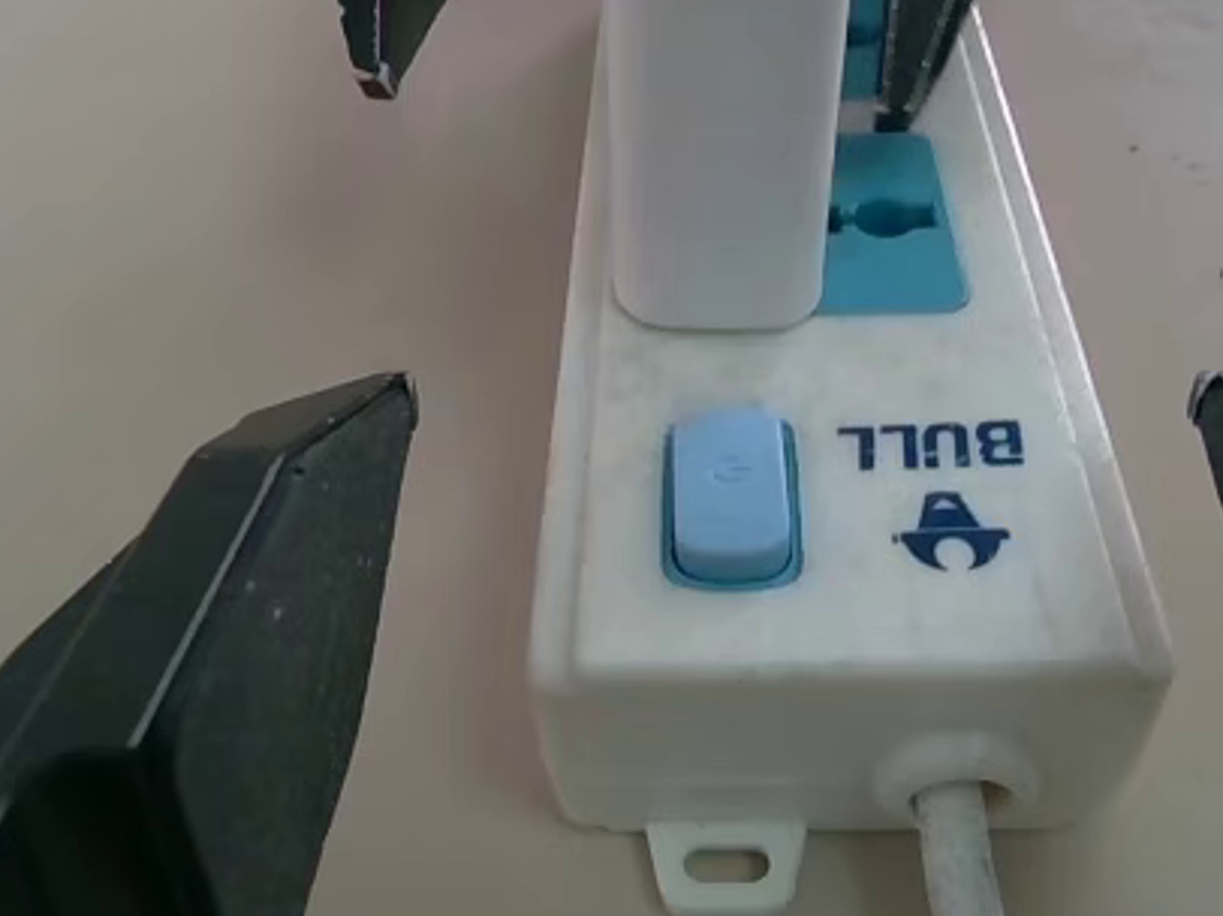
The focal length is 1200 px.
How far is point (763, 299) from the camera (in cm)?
12.6
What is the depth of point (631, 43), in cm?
10.8
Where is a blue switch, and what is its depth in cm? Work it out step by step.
Pixel: (727, 498)
Edges: (664, 498), (799, 498)
Span in pixels = 799 − 664 = 135 px
True span ≈ 1.3 cm
Distance from the camera = focal length × true span / span in pixels = 1200 × 1.3 / 135 = 11.6 cm
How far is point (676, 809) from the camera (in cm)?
12.0
